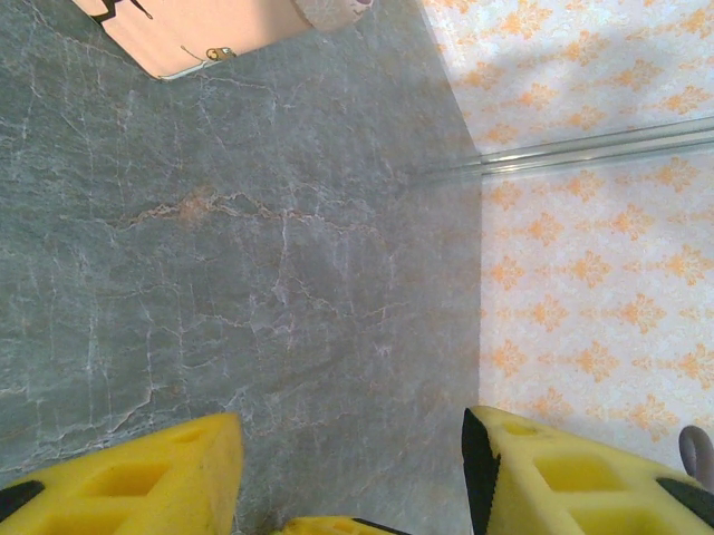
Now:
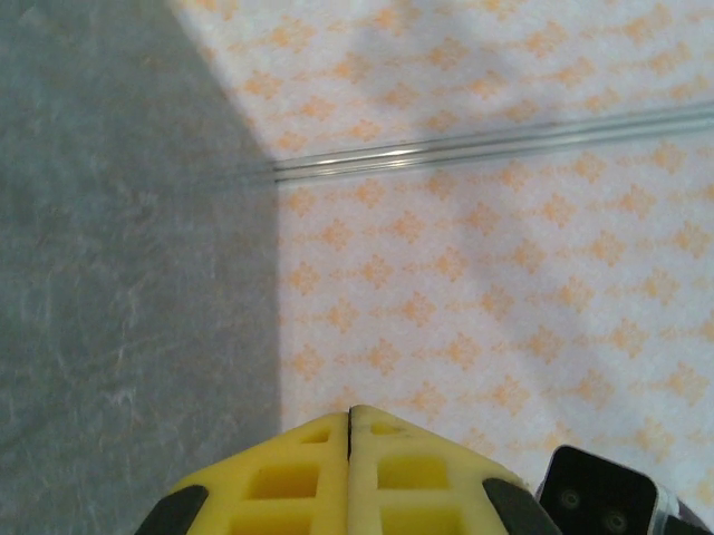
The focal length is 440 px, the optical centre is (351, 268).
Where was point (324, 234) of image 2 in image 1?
[530, 228]
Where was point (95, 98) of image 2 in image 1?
[375, 86]
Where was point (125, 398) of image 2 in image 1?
[385, 352]
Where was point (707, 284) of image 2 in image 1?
out of view
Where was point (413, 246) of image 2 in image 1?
[637, 244]
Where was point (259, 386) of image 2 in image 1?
[467, 372]
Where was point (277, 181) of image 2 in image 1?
[482, 174]
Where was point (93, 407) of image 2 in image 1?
[367, 353]
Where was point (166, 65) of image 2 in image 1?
[414, 58]
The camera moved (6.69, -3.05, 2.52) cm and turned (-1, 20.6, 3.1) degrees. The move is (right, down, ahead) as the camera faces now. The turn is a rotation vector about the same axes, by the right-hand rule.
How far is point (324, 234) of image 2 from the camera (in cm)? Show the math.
Same point in image 1: (530, 228)
Lens distortion: small
Without the rotation = (530, 228) rotated by (1, -20.6, -3.1) degrees = (361, 219)
Disparity in x = 361 - 324 = 37 px
Pixels from centre = 361 - 351 = 10 px
Depth = (focal length * move right - pixels from centre * move ahead) / disparity = (440 * 6.69 - 10 * 2.52) / 37 = (2943.6 - 25.2) / 37 = 2918.4 / 37 = 78.9 cm
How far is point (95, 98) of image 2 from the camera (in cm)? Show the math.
Same point in image 1: (375, 86)
Lens distortion: small
Without the rotation = (375, 86) rotated by (1, -20.6, -3.1) degrees = (201, 71)
Disparity in x = 201 - 95 = 106 px
Pixels from centre = 201 - 351 = -150 px
Depth = (focal length * move right - pixels from centre * move ahead) / disparity = (440 * 6.69 - (-150) * 2.52) / 106 = (2943.6 - (-378)) / 106 = 3321.6 / 106 = 31.3 cm
